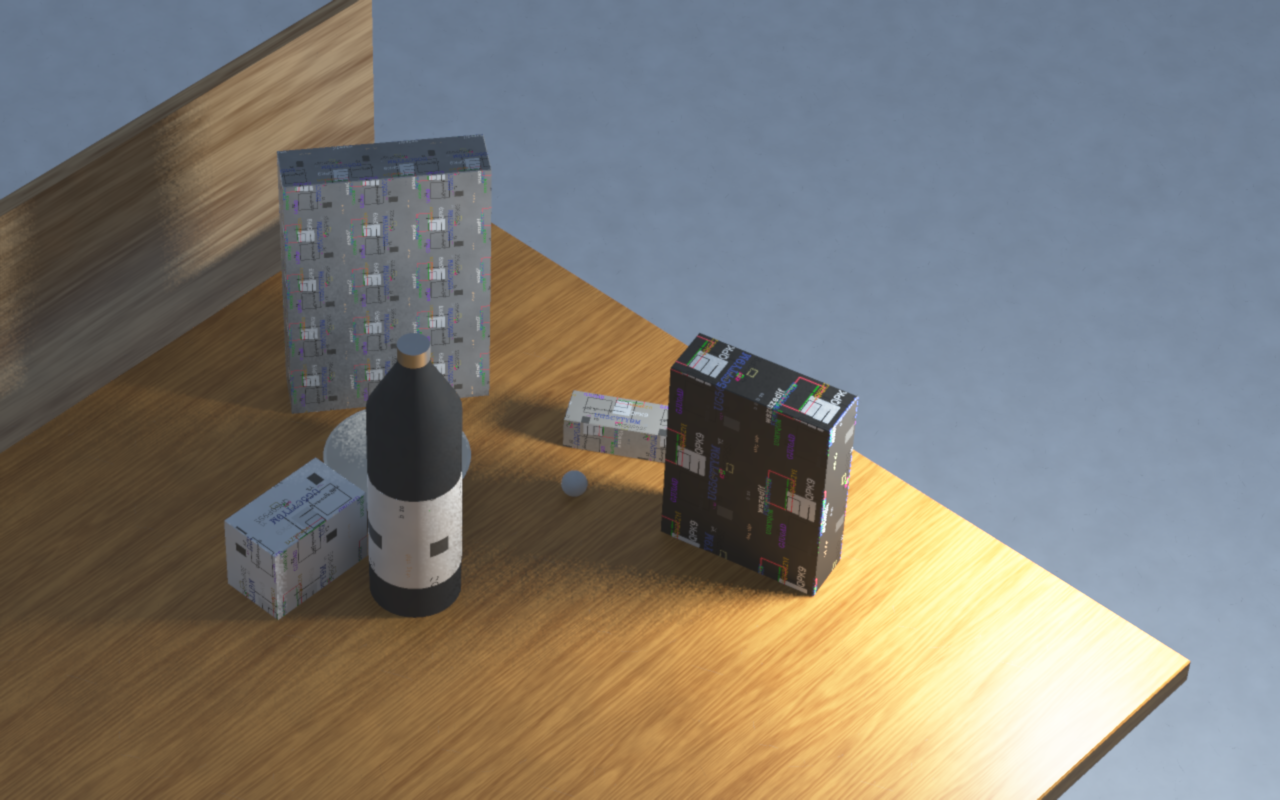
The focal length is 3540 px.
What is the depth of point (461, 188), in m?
3.391
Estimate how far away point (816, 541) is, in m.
3.347
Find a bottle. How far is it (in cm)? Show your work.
Position in the image: (414, 485)
Edges: (367, 475), (461, 475)
Size in the image = 461 − 367 = 94 px
Physical size ≈ 8.6 cm
Depth = focal length × physical size ÷ size in the image = 3540 × 8.6 ÷ 94 = 323.9 cm
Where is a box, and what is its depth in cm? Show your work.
Position in the image: (384, 264)
Edges: (282, 278), (490, 269)
Size in the image = √((490 − 282)² + (278 − 269)²) = 208 px
Physical size ≈ 20.4 cm
Depth = focal length × physical size ÷ size in the image = 3540 × 20.4 ÷ 208 = 347.2 cm
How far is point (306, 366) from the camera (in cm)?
351.3
